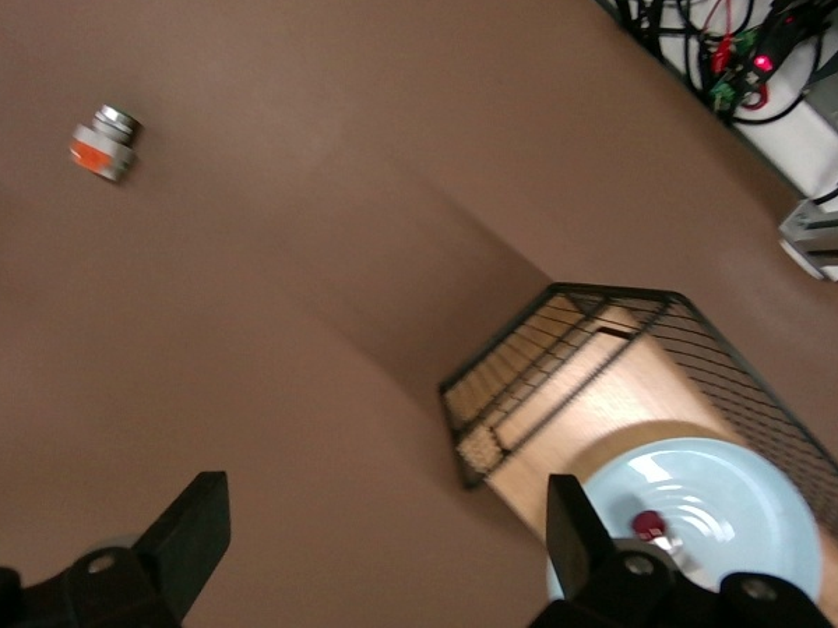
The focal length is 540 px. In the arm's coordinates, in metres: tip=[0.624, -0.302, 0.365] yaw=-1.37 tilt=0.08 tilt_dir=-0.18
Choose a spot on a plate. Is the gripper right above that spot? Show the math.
Plate: pixel (761, 517)
Where the gripper would land: (402, 356)
Offset right in the image ~ 0.255 m
Offset up in the image ~ -0.102 m
Image right, in the arm's axes = (cos(yaw), sin(yaw)) = (cos(-1.37), sin(-1.37)) = (0.199, -0.980)
Image up, in the arm's axes = (-sin(yaw), cos(yaw)) = (0.980, 0.199)
Move = offset right * image right + offset up * image up = 0.255 * (0.199, -0.980) + (-0.102) * (0.980, 0.199) = (-0.049, -0.270) m
Goal = tip + move = (0.624, -0.302) + (-0.049, -0.270) = (0.575, -0.572) m
Distance to move = sqrt((-0.049)**2 + (-0.270)**2) = 0.274 m
Lined up (within 0.02 m)? 0.274 >= 0.02, so no
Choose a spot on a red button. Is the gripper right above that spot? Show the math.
Red button: pixel (648, 526)
Where the gripper would land: (402, 356)
Offset right in the image ~ 0.164 m
Offset up in the image ~ -0.097 m
Image right, in the arm's axes = (cos(yaw), sin(yaw)) = (cos(-1.37), sin(-1.37)) = (0.199, -0.980)
Image up, in the arm's axes = (-sin(yaw), cos(yaw)) = (0.980, 0.199)
Move = offset right * image right + offset up * image up = 0.164 * (0.199, -0.980) + (-0.097) * (0.980, 0.199) = (-0.062, -0.180) m
Goal = tip + move = (0.624, -0.302) + (-0.062, -0.180) = (0.562, -0.482) m
Distance to move = sqrt((-0.062)**2 + (-0.180)**2) = 0.190 m
Lined up (within 0.02 m)? 0.190 >= 0.02, so no
